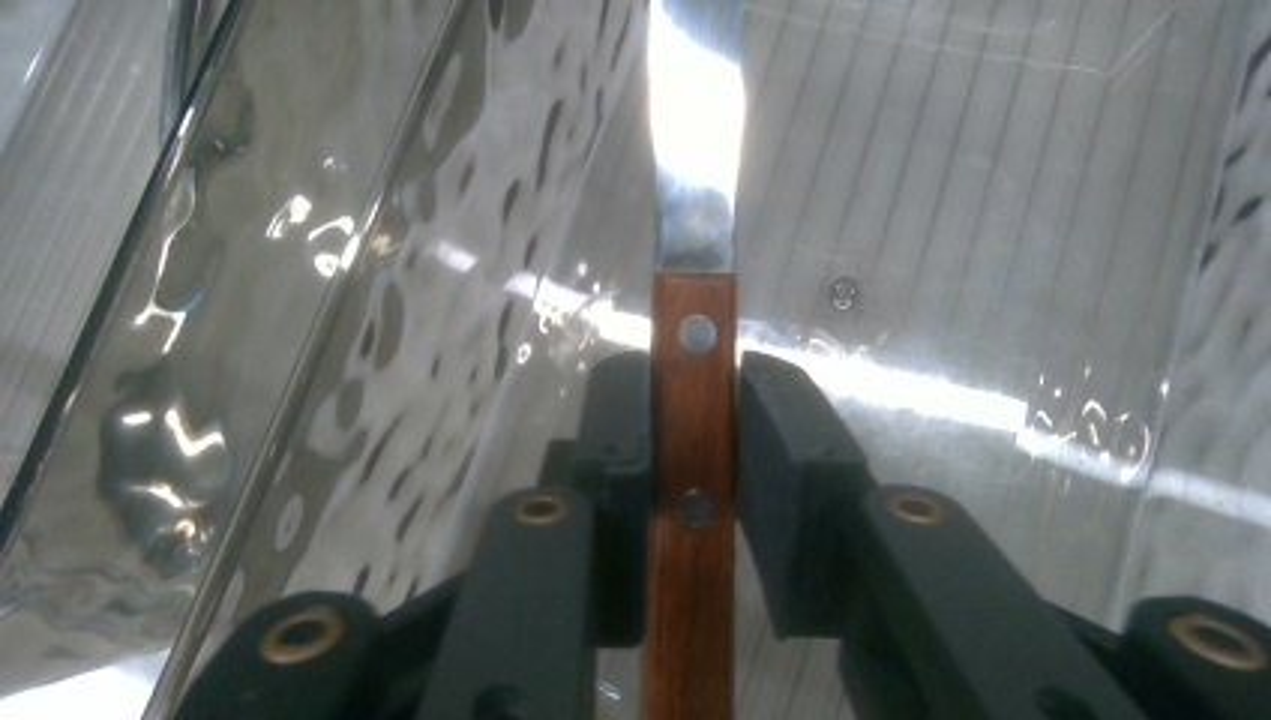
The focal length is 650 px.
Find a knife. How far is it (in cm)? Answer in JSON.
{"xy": [693, 43], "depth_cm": 8.7}
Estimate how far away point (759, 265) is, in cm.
16.8
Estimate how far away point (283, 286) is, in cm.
14.1
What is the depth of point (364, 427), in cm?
17.1
